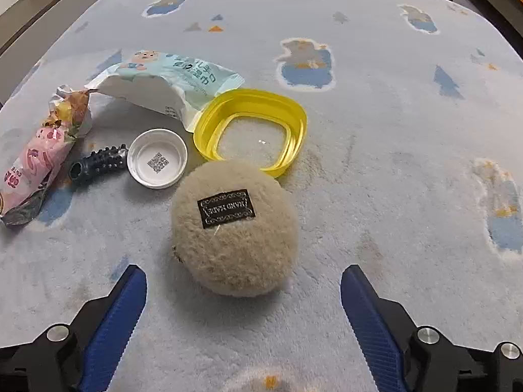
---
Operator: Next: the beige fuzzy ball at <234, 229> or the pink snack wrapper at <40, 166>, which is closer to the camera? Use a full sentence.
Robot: Looking at the beige fuzzy ball at <234, 229> and the pink snack wrapper at <40, 166>, what sits nearer the lens is the beige fuzzy ball.
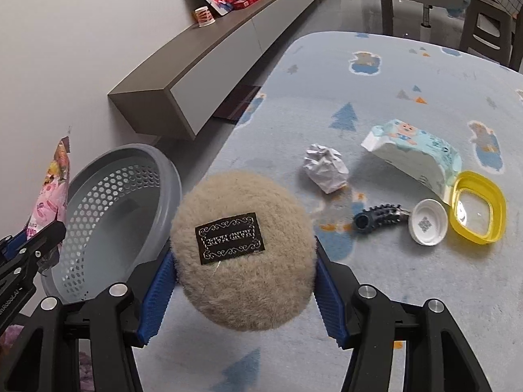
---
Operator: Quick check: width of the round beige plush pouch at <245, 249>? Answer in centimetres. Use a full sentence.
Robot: Edge to edge, the round beige plush pouch at <245, 249> spans 5.8 centimeters.
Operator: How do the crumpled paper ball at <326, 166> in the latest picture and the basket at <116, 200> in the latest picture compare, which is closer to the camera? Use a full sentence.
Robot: Looking at the crumpled paper ball at <326, 166> in the latest picture and the basket at <116, 200> in the latest picture, the camera sits closer to the crumpled paper ball.
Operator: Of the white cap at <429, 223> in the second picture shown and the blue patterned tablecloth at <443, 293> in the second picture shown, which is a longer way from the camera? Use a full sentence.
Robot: Ranking the white cap at <429, 223> in the second picture shown and the blue patterned tablecloth at <443, 293> in the second picture shown by depth, the farther comes out as the white cap.
